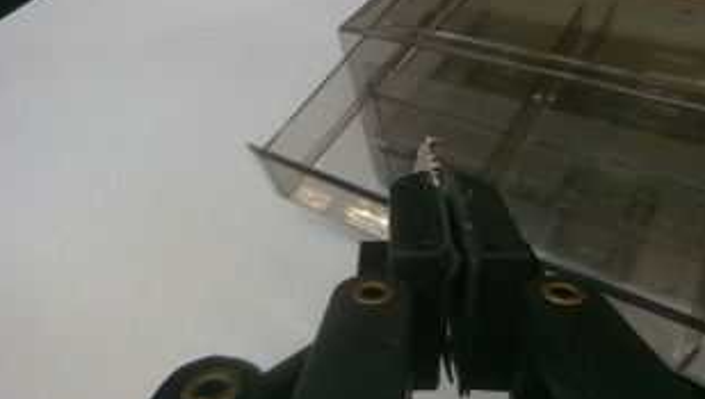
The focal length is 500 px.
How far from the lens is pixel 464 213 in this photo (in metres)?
0.088

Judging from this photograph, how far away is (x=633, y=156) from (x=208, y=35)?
366 millimetres

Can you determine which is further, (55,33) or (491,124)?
(55,33)

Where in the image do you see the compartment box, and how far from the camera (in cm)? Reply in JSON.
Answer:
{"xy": [639, 121], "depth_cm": 16.4}

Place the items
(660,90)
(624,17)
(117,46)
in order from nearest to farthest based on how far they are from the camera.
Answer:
(660,90) < (624,17) < (117,46)

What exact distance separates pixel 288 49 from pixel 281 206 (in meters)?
0.160

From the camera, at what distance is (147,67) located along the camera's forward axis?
1.385ft

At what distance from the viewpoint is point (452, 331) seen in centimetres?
8.7

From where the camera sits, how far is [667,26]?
23.1 centimetres

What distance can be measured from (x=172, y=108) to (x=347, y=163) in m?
0.157

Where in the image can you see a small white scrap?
(432, 158)

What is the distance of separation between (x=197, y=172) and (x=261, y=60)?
117 millimetres

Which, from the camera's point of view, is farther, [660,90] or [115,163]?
[115,163]

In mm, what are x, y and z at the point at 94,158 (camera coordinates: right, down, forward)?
(-179, -29, 359)

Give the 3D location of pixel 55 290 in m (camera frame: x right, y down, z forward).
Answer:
(-0.165, 0.051, 0.290)

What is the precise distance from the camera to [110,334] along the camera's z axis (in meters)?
0.264

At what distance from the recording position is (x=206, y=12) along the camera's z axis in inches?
18.11

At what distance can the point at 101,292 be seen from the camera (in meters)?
0.282

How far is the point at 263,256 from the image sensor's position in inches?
10.73
